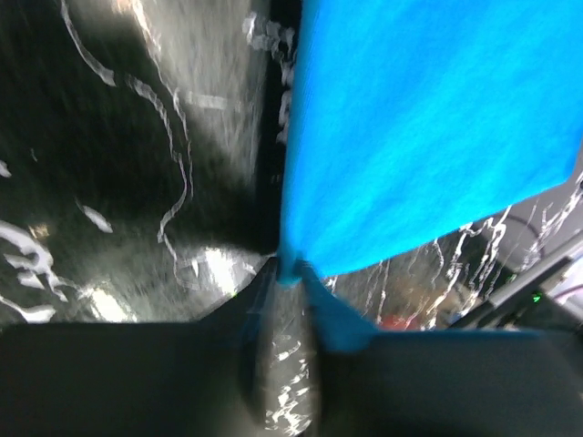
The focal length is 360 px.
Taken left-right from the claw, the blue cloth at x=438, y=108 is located 60 mm to the right.
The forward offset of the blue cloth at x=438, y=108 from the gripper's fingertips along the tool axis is 45 mm.
